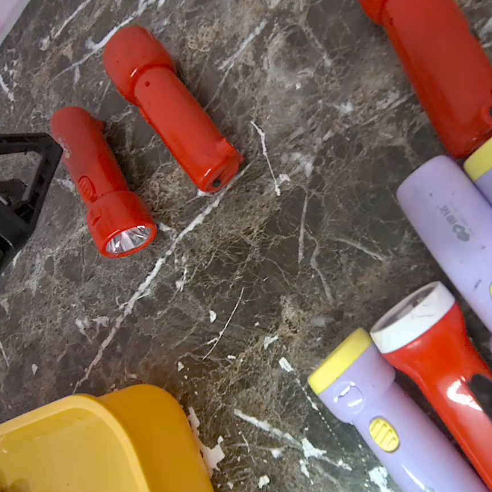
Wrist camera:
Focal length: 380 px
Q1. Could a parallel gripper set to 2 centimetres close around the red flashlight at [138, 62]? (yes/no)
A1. no

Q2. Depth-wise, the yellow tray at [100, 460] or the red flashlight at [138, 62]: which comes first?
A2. the red flashlight

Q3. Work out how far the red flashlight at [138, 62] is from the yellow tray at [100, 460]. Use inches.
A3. They're about 11.8 inches apart.

